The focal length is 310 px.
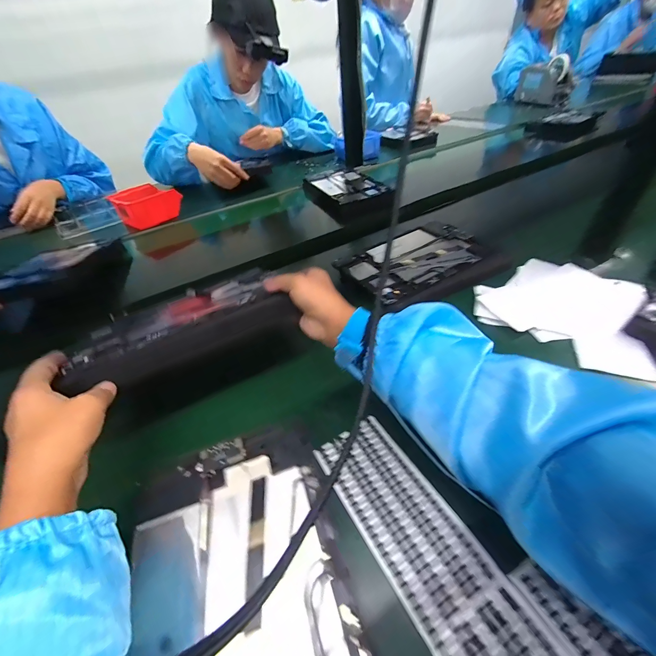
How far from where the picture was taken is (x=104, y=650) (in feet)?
0.48

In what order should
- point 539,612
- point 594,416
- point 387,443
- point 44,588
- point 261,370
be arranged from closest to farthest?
point 44,588 → point 594,416 → point 539,612 → point 387,443 → point 261,370

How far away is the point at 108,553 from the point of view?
182 mm

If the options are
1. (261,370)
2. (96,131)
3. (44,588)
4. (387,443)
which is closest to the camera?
(44,588)

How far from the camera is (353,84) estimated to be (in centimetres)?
79.5

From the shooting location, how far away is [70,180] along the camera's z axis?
881 millimetres

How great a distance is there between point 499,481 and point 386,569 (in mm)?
110

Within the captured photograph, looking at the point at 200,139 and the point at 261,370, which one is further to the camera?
the point at 200,139

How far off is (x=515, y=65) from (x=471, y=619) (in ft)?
6.50

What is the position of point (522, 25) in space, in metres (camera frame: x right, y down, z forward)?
(0.890, -1.386, 1.397)

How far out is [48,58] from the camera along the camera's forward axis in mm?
1456

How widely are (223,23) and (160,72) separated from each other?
108.4cm

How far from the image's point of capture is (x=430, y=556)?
22.9 centimetres

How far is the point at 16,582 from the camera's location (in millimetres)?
144

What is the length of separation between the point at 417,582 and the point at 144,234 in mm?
829

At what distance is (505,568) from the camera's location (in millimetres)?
221

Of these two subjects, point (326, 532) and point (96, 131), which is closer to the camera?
point (326, 532)

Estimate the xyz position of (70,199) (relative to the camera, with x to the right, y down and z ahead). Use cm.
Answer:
(-74.2, -37.1, 87.9)

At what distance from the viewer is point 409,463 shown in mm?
280

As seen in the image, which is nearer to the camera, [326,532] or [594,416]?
[594,416]

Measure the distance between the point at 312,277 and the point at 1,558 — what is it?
271 mm

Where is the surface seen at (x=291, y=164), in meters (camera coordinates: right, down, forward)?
(-0.124, -0.550, 1.027)

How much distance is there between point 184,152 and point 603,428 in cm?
93.2
